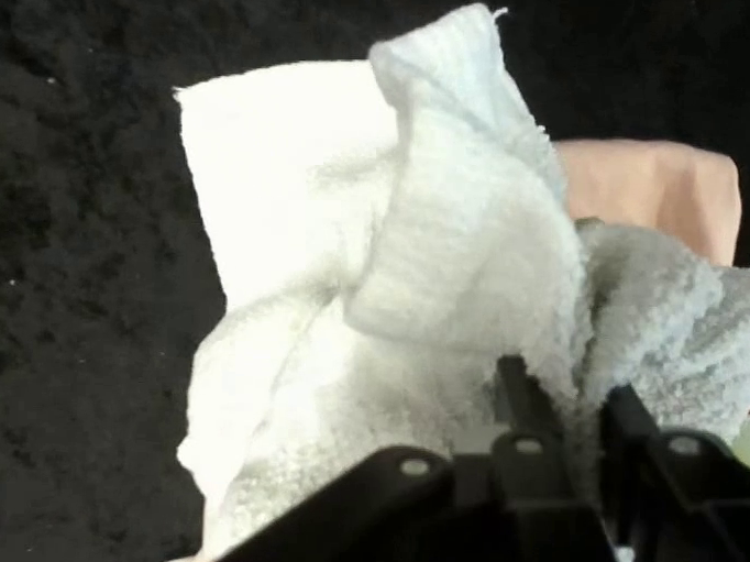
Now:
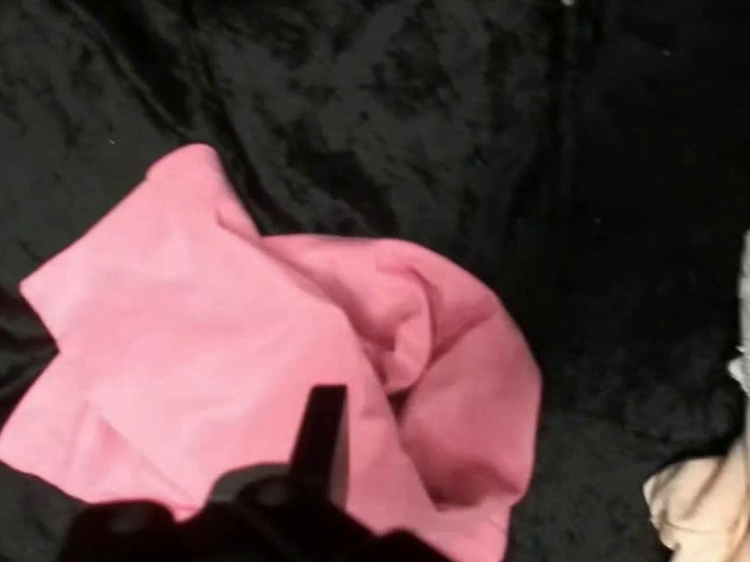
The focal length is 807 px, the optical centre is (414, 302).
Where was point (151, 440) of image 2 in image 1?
out of view
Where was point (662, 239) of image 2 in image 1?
[95, 300]
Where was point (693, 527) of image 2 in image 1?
out of view
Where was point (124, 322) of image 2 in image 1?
out of view
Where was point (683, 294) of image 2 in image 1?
[134, 365]
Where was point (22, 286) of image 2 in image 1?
out of view
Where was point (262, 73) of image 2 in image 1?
out of view
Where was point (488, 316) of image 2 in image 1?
out of view
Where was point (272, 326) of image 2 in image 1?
out of view
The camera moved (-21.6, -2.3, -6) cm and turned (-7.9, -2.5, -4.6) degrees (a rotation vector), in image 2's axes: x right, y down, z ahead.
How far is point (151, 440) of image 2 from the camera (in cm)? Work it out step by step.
In image 1: out of view, so can't triangulate
Depth ≈ 36.3 cm
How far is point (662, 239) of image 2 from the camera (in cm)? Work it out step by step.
In image 1: (95, 300)
Lens distortion: small
With the camera's turn undone = (95, 300) rotated by (7.9, 2.5, 4.6) degrees = (137, 165)
Disparity in x = 137 − 662 = -525 px
Pixels from centre = 137 − 414 = -277 px
Depth = (focal length × move right − pixels from centre × move ahead) ÷ disparity = (807 × (-21.6) − (-277) × (-6)) ÷ (-525) = (-17431.2 − 1662) ÷ (-525) = -19093.2 ÷ (-525) = 36.4 cm
